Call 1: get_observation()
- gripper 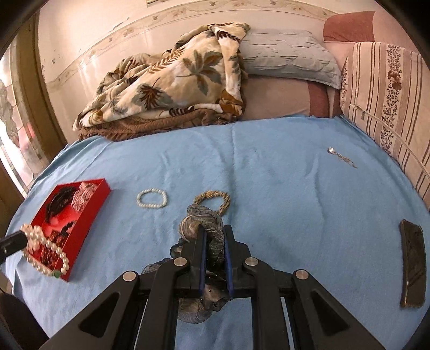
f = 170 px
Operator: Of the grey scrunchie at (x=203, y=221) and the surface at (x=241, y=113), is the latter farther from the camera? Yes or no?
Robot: yes
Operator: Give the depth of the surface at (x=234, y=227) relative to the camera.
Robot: about 22.3 centimeters
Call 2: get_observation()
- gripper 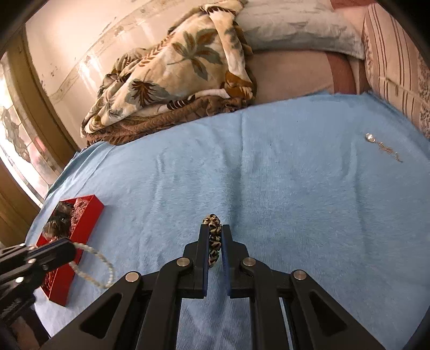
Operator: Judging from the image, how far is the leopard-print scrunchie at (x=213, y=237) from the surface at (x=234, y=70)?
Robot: about 38.9 centimeters
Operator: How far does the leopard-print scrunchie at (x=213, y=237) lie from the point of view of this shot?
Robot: about 12.0 centimeters
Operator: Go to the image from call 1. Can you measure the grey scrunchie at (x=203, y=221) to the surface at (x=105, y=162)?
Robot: about 48.7 centimeters
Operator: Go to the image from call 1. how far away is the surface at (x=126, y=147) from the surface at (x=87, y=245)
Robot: about 37.6 centimeters
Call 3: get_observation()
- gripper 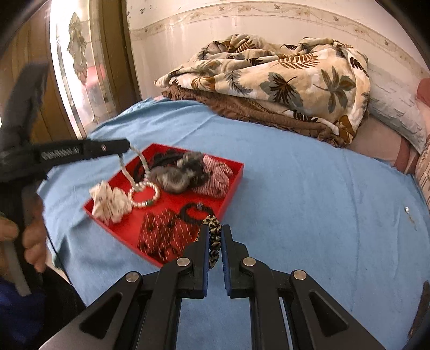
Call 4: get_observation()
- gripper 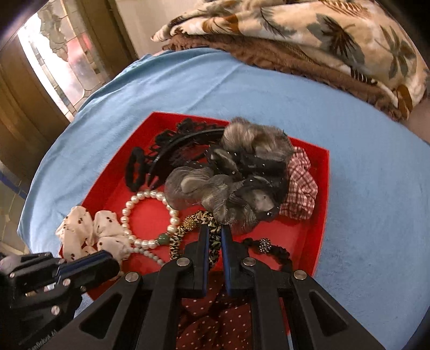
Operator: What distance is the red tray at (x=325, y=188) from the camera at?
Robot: about 12.4 centimeters
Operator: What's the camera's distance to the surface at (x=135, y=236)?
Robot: about 15.4 centimeters
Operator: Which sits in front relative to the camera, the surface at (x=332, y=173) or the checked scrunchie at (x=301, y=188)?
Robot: the checked scrunchie at (x=301, y=188)
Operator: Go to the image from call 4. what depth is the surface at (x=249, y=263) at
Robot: about 7.3 centimeters
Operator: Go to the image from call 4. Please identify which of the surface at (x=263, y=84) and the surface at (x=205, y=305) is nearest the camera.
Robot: the surface at (x=205, y=305)
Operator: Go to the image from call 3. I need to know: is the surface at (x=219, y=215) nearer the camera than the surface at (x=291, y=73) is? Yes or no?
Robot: yes
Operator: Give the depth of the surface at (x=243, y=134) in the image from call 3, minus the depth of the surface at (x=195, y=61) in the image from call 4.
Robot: 11.9 centimeters
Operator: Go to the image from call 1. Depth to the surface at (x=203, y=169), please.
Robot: about 33.6 centimeters
